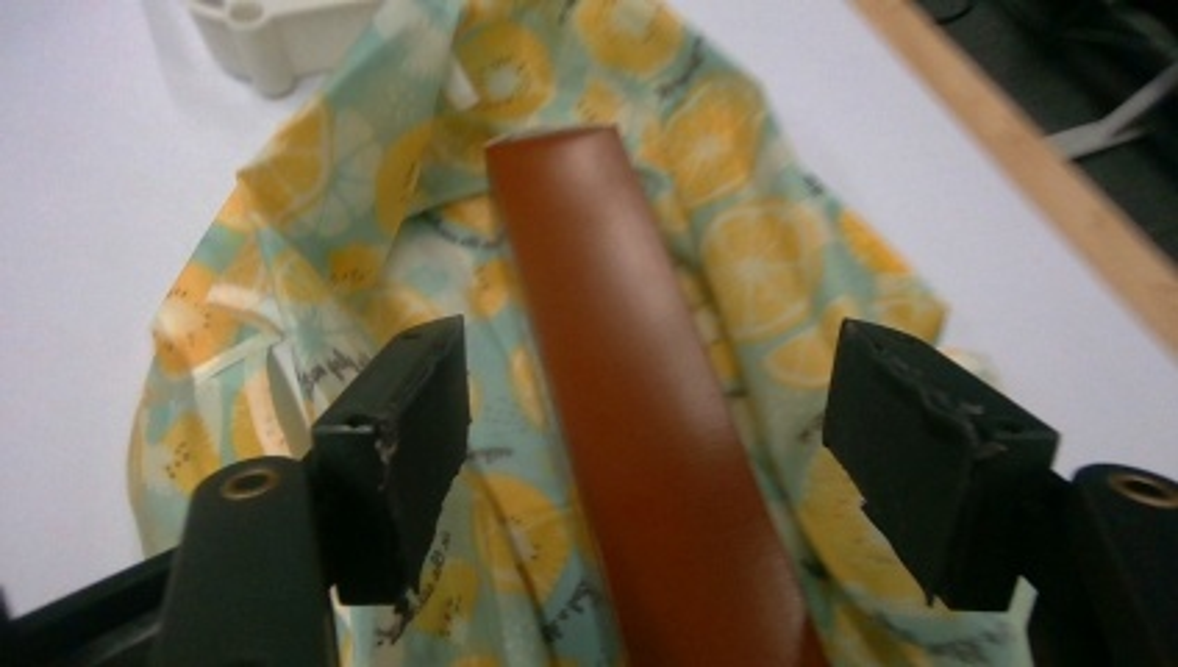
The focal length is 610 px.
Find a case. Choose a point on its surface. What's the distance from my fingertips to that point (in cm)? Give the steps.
Where the fingertips would meet: at (635, 368), depth: about 11.2 cm
Case: at (598, 251), depth: about 19.2 cm
Ahead = object depth - fingertip depth = 19.2 - 11.2 = 8.0 cm
Right of the fingertips: about -0.5 cm
Down from the fingertips: about -3.2 cm
Distance = sqrt(ahead^2 + right^2 + down^2) = sqrt(8.0^2 + (-0.5)^2 + (-3.2)^2) = 8.6 cm
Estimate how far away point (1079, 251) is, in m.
0.340
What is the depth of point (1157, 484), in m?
0.063
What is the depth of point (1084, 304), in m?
0.296
